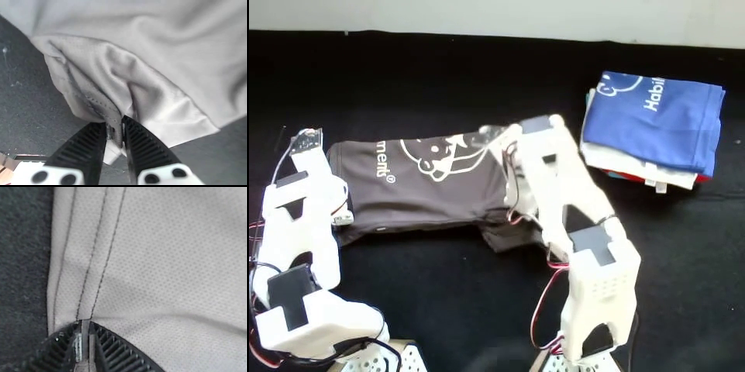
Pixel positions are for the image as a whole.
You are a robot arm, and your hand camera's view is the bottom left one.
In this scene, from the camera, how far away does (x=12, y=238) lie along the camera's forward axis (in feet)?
0.382

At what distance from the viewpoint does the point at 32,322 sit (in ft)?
0.433

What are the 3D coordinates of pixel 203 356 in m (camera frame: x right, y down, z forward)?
(0.047, 0.045, 0.157)

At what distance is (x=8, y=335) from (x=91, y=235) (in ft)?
0.219

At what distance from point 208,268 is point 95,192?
0.224 ft

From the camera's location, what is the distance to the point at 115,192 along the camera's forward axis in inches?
4.56

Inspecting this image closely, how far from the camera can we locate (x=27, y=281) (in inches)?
4.92

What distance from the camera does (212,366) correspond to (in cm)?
16.0

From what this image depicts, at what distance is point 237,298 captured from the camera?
0.147 meters

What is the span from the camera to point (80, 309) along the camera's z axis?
0.128m

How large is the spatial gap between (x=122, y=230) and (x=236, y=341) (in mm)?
98

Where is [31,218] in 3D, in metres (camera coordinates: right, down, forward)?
(-0.041, -0.027, 0.115)

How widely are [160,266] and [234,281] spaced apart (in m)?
0.043

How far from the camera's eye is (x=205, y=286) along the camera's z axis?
139mm
